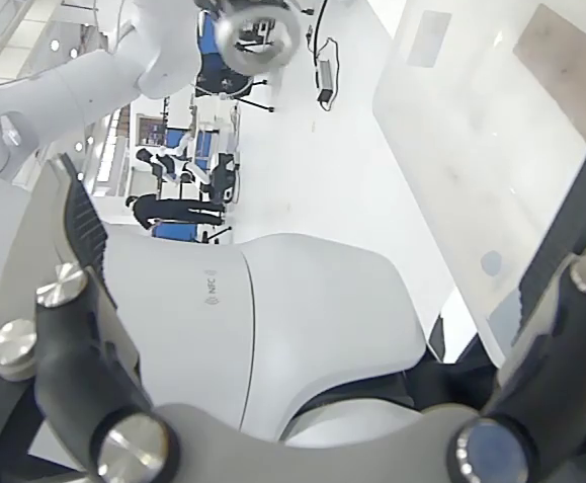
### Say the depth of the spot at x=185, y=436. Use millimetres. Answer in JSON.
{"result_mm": 69}

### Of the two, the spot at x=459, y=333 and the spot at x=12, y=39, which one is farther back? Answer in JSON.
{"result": "spot at x=12, y=39"}

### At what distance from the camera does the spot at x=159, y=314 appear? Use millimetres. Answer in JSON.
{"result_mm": 469}

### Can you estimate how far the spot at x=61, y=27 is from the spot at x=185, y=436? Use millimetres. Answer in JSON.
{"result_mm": 6408}

